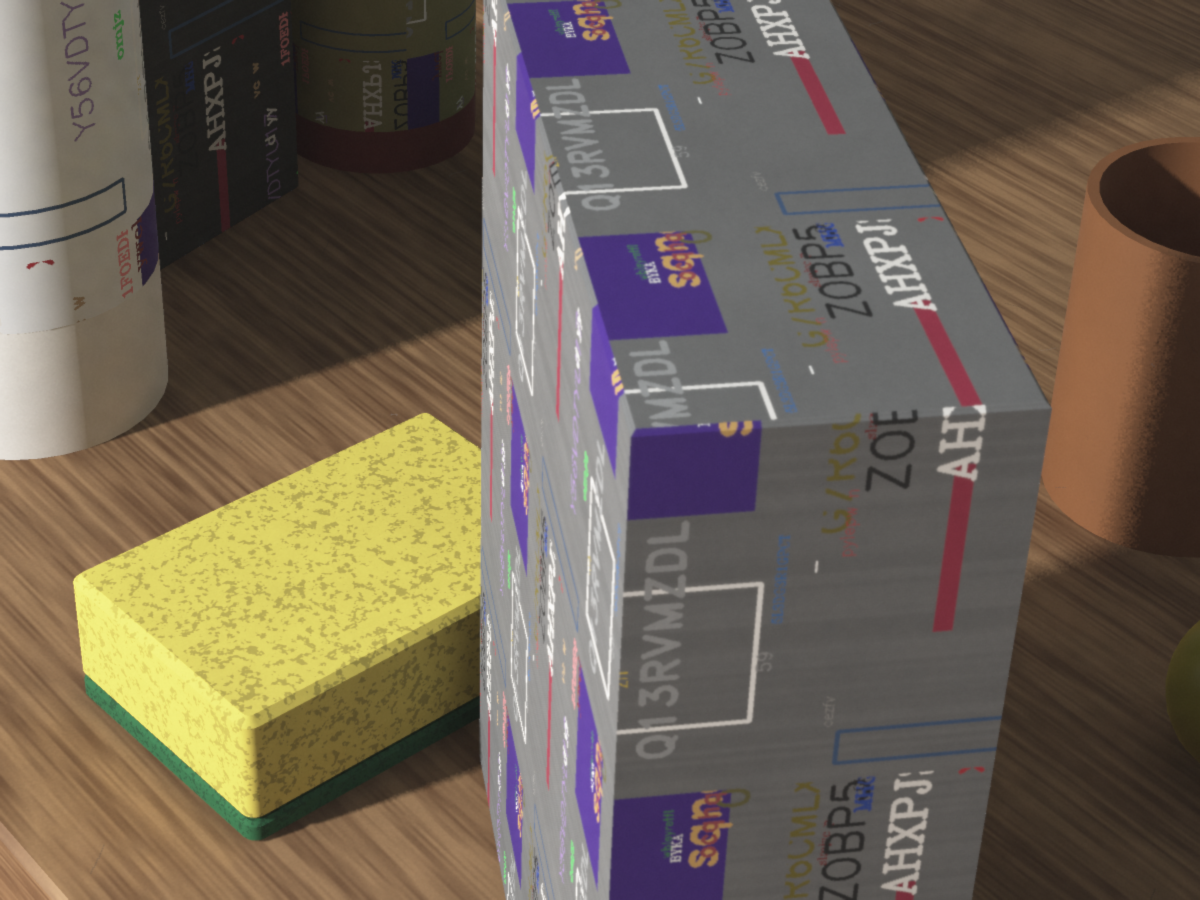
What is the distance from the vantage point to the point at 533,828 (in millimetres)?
489

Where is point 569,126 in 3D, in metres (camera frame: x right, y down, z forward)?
(-0.005, -0.053, 0.413)

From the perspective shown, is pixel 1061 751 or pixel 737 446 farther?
pixel 1061 751

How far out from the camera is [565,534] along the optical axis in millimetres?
415

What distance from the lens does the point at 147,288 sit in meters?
0.680

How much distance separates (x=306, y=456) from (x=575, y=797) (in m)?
0.276

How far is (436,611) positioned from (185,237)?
23.1 cm

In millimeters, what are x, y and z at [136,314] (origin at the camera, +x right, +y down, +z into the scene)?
(-124, -36, 677)

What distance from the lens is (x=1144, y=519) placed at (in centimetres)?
65.6

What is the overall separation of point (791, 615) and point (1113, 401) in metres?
0.298

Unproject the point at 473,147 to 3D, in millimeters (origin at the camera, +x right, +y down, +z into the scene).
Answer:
(-41, -99, 828)

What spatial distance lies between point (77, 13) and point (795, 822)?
32.0cm

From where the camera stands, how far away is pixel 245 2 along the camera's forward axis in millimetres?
747

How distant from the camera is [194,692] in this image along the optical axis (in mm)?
554

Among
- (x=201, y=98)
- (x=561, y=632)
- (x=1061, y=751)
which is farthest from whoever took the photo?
(x=201, y=98)

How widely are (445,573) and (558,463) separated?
0.173 meters

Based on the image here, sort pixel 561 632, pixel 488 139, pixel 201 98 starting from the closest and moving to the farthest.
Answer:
pixel 561 632
pixel 488 139
pixel 201 98

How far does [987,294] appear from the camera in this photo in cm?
37.5

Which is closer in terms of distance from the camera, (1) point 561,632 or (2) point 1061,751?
(1) point 561,632

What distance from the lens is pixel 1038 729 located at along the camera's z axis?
60.3cm

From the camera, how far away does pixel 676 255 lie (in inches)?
15.00

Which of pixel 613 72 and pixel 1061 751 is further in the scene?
pixel 1061 751

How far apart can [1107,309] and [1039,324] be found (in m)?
0.117
